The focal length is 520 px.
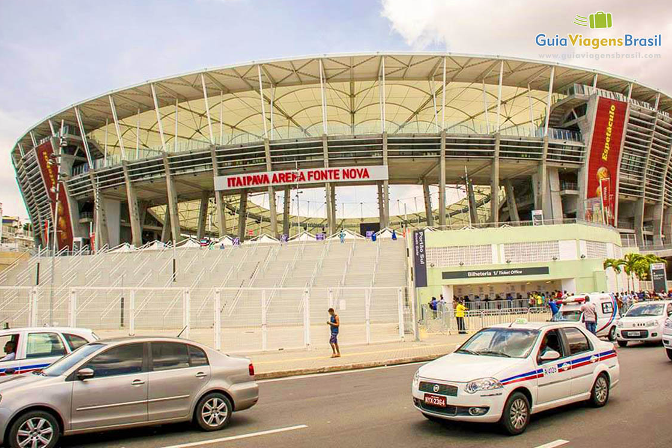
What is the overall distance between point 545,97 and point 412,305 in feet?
170

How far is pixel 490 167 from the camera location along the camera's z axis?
2259 inches

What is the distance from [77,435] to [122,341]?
149 centimetres

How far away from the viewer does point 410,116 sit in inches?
2626

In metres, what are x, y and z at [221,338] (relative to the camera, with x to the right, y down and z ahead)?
(-3.79, 3.80, 17.48)

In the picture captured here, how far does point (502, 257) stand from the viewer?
114ft

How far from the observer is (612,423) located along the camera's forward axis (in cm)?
755

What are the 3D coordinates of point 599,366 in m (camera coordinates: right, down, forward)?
(4.32, 2.33, 8.58)

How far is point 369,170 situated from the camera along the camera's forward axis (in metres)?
52.3

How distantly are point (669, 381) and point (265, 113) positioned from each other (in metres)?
58.1

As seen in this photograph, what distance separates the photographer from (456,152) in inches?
2108

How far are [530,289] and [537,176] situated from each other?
26615 millimetres

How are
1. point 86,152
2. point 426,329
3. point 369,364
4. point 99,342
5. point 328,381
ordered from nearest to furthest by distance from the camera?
point 99,342 → point 328,381 → point 369,364 → point 426,329 → point 86,152

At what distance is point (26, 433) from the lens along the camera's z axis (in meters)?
6.40

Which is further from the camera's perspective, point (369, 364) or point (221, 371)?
point (369, 364)

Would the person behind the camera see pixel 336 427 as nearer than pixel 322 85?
Yes

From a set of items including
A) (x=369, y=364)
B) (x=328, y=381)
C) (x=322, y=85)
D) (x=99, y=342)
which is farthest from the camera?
(x=322, y=85)

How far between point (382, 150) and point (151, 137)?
3654 centimetres

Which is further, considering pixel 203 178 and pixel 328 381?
pixel 203 178

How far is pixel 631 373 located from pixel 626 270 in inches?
1183

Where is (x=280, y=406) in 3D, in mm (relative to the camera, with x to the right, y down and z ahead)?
(-998, 3305, 9496)

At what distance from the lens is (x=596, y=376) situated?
27.9ft

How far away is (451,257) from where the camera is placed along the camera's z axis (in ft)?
114
